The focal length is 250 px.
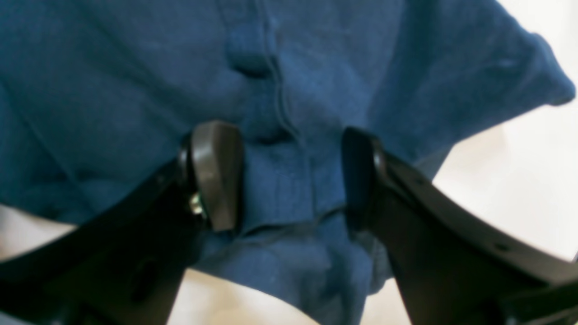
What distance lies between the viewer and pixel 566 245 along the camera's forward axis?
15.9 cm

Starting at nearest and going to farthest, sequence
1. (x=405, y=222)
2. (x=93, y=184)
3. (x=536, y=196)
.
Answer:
(x=405, y=222) → (x=93, y=184) → (x=536, y=196)

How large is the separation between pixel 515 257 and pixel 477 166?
10.9cm

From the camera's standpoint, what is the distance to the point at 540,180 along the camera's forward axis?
0.469 feet

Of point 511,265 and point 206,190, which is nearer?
point 511,265

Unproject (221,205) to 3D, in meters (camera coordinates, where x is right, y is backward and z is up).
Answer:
(-0.024, -0.088, -0.015)

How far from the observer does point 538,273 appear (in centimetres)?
4.4

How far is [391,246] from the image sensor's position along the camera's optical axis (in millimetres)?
82

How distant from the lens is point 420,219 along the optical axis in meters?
0.067

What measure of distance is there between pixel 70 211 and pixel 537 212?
246 mm

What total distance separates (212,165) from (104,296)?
4.3 centimetres

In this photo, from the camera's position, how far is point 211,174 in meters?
0.083

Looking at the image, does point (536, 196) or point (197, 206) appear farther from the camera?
point (536, 196)

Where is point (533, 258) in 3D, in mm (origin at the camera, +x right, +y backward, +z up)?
(49, -49, -19)

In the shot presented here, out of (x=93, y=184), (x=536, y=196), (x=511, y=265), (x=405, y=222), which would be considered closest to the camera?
(x=511, y=265)

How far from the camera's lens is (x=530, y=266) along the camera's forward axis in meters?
0.046

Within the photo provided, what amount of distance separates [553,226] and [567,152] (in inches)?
1.88

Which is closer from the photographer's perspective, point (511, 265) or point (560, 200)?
point (511, 265)

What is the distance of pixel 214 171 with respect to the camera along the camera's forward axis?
8.3 centimetres

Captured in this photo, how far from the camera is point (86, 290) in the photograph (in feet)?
0.165

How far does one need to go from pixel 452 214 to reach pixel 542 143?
12.8cm

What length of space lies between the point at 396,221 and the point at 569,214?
6.30 inches

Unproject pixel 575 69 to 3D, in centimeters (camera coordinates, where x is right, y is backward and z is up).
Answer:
(15.2, -12.8, 5.0)
